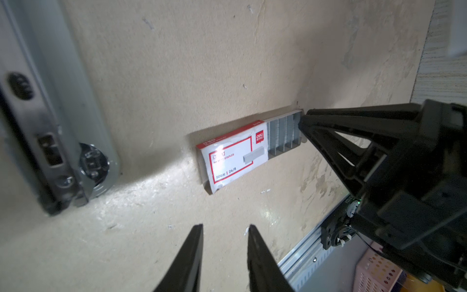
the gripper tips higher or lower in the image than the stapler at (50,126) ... lower
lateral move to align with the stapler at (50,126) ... 6.5 centimetres left
